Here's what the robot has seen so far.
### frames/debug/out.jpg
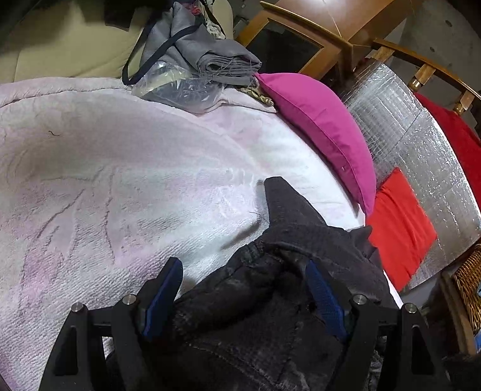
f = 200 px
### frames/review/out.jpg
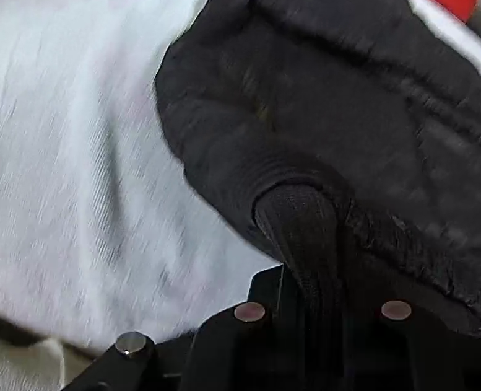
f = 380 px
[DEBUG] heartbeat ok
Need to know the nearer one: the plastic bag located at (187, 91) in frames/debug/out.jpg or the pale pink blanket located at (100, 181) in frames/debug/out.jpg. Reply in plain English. For the plastic bag located at (187, 91) in frames/debug/out.jpg versus the pale pink blanket located at (100, 181) in frames/debug/out.jpg, closer to the camera is the pale pink blanket.
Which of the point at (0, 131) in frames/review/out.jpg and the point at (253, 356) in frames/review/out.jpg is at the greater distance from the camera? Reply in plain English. Comparing the point at (253, 356) in frames/review/out.jpg and the point at (0, 131) in frames/review/out.jpg, the more distant object is the point at (0, 131) in frames/review/out.jpg.
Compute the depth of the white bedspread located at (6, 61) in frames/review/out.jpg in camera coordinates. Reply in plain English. The range from the camera to the white bedspread located at (6, 61) in frames/review/out.jpg is 22.5 cm.
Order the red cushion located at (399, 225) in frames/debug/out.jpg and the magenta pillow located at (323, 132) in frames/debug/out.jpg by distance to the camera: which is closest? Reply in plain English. Looking at the red cushion located at (399, 225) in frames/debug/out.jpg and the magenta pillow located at (323, 132) in frames/debug/out.jpg, what sits nearer the lens is the magenta pillow.
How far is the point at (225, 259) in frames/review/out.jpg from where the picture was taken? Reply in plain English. The point at (225, 259) in frames/review/out.jpg sits 23.9 cm from the camera.
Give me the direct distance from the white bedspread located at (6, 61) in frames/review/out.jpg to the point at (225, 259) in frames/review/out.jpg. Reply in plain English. Measured point to point, the white bedspread located at (6, 61) in frames/review/out.jpg and the point at (225, 259) in frames/review/out.jpg are 20.9 cm apart.
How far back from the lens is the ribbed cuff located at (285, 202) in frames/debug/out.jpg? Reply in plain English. The camera depth at the ribbed cuff located at (285, 202) in frames/debug/out.jpg is 24.2 cm.
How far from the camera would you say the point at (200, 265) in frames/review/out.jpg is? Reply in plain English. The camera sees the point at (200, 265) in frames/review/out.jpg at a depth of 23.0 cm.
